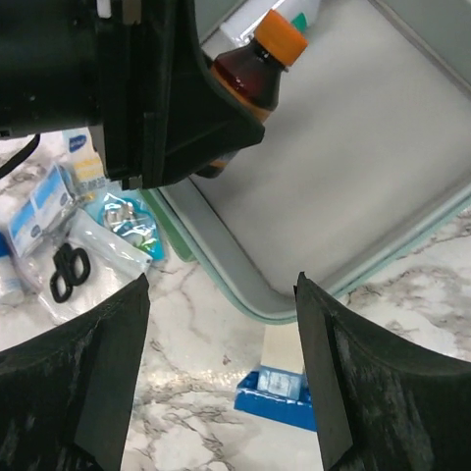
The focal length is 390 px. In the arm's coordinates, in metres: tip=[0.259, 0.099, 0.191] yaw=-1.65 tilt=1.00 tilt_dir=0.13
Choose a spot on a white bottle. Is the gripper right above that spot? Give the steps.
White bottle: pixel (244, 26)
Spot straight below the gripper: (297, 281)
Offset right in the image ≈ -0.024 m
Offset up in the image ≈ 0.193 m
Image right, in the arm's axes = (cos(yaw), sin(yaw)) = (cos(-1.65), sin(-1.65)) = (-0.079, -0.997)
Image up, in the arm's axes = (-sin(yaw), cos(yaw)) = (0.997, -0.079)
Move = offset right × image right + offset up × image up = -0.024 × (-0.079, -0.997) + 0.193 × (0.997, -0.079) = (0.194, 0.009) m
Goal = tip + move = (0.259, 0.099) + (0.194, 0.009) = (0.453, 0.108) m
Length of the move = √(0.194² + 0.009²) = 0.194 m
Lined up (within 0.02 m)? 0.194 ≥ 0.02, so no
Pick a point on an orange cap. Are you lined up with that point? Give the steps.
Orange cap: pixel (279, 36)
Spot straight below the gripper: (297, 281)
Offset right in the image ≈ 0.016 m, ignoring height (the point only appears left of the landing spot because of the viewpoint)
Offset up in the image ≈ 0.132 m
Image right, in the arm's axes = (cos(yaw), sin(yaw)) = (cos(-1.65), sin(-1.65)) = (-0.079, -0.997)
Image up, in the arm's axes = (-sin(yaw), cos(yaw)) = (0.997, -0.079)
Move = offset right × image right + offset up × image up = 0.016 × (-0.079, -0.997) + 0.132 × (0.997, -0.079) = (0.130, -0.026) m
Goal = tip + move = (0.259, 0.099) + (0.130, -0.026) = (0.389, 0.073) m
Length of the move = √(0.130² + (-0.026)²) = 0.133 m
Lined up (within 0.02 m)? 0.133 ≥ 0.02, so no
